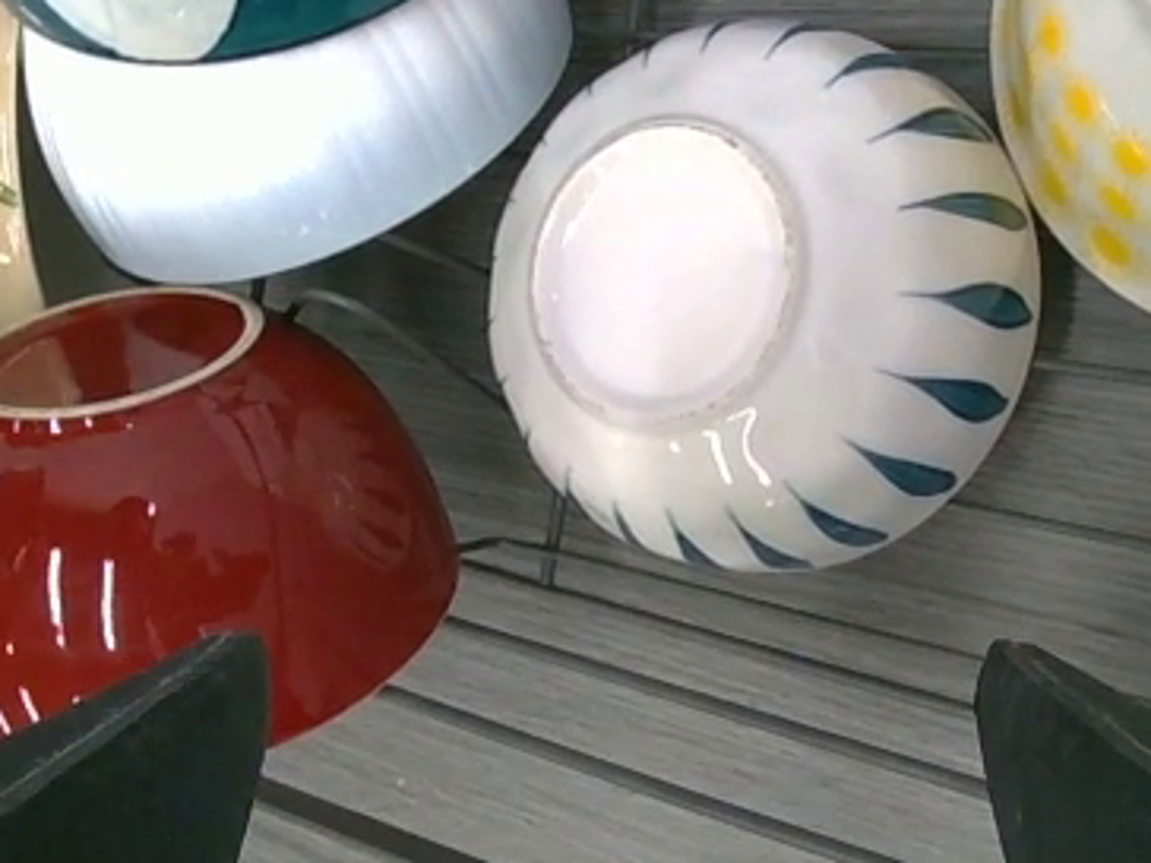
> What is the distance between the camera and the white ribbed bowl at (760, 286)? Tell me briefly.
The distance between the lens and the white ribbed bowl at (760, 286) is 0.210 m.
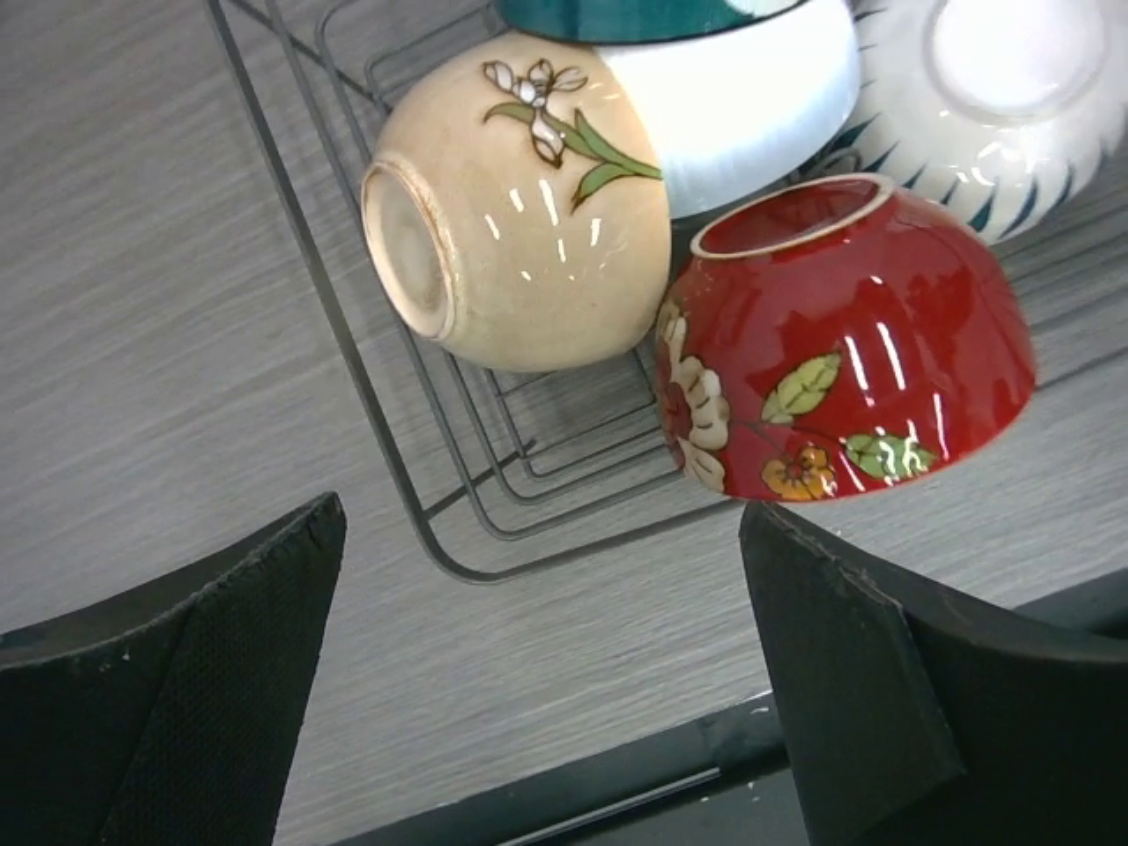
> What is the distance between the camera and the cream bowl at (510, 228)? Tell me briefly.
The distance between the lens and the cream bowl at (510, 228) is 0.194 m.
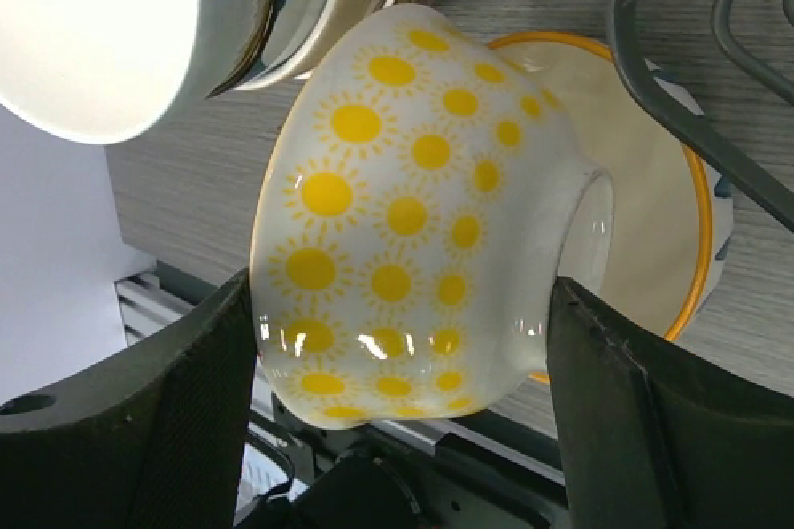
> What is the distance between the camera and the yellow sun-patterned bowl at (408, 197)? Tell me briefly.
The distance between the lens and the yellow sun-patterned bowl at (408, 197) is 0.123 m.
